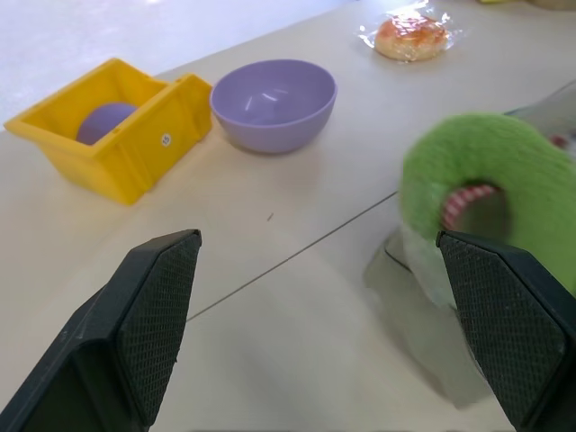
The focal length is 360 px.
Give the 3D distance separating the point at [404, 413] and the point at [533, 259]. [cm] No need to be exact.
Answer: approximately 18 cm
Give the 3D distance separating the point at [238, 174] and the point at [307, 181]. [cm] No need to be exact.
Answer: approximately 7 cm
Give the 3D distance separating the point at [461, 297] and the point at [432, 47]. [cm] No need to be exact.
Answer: approximately 51 cm
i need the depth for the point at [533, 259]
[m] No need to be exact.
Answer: approximately 0.07 m
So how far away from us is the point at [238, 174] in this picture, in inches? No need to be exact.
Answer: approximately 15 in
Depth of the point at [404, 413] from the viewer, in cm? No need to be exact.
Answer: approximately 21 cm
